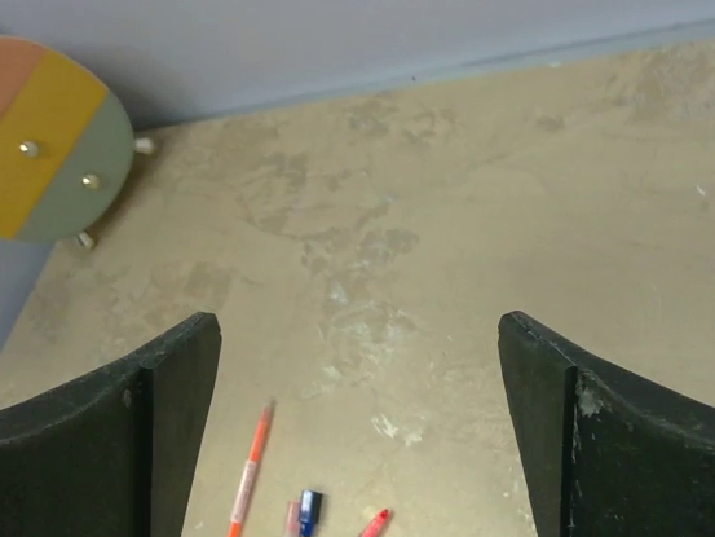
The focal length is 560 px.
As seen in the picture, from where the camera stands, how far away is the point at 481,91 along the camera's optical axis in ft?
1.750

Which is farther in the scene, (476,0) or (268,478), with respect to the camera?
(476,0)

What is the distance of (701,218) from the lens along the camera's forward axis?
379mm

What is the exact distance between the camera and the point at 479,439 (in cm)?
39.0

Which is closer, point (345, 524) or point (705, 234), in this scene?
point (705, 234)

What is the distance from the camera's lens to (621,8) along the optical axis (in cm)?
47.3

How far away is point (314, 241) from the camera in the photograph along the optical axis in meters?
0.555

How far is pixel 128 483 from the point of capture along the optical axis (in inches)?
3.68

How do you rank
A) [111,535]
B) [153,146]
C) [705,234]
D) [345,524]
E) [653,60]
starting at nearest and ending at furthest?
[111,535] → [705,234] → [345,524] → [653,60] → [153,146]

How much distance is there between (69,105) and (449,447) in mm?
592

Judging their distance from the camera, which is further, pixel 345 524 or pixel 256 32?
pixel 256 32

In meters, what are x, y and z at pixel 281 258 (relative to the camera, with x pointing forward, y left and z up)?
(0.569, 0.077, 0.010)

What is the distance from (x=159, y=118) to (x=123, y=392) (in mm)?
831

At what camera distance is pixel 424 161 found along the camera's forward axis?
1.738 ft

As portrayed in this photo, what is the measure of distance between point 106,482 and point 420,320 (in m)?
0.381

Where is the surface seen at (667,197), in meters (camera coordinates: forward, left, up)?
(0.397, -0.224, 0.051)

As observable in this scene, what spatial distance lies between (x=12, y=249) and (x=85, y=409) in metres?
0.872

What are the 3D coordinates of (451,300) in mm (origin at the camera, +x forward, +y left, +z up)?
(449, -76, -26)

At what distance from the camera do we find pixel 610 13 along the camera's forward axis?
48.1 centimetres

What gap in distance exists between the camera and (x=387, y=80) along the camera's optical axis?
61.2 centimetres

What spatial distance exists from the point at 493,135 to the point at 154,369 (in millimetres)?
451

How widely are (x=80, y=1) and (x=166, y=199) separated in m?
0.250

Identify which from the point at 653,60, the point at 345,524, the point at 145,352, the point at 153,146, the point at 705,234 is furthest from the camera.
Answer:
the point at 153,146
